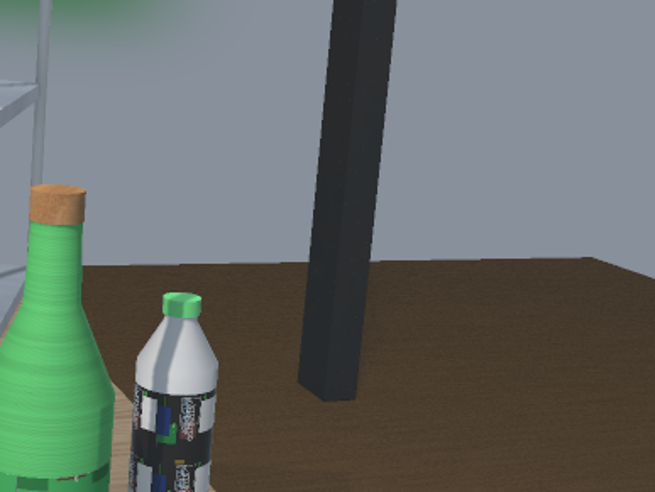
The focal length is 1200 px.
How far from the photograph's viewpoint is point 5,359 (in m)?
0.637

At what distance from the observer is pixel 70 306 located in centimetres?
64.2

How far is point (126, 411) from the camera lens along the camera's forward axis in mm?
1173

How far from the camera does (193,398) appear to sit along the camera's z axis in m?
0.932
